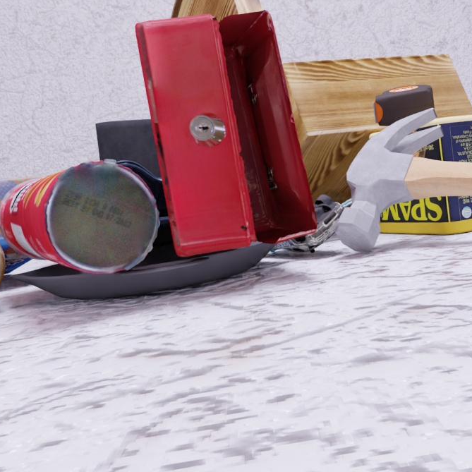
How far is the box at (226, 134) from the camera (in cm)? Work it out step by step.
Edge pixels: (204, 15), (247, 246)
Real size ≈ 16.9 cm
Size in the image = √((247 − 204)² + (246 − 15)²) = 235 px
Focal length ≈ 650 px
Depth = focal length × real size ÷ size in the image = 650 × 16.9 ÷ 235 = 46.7 cm
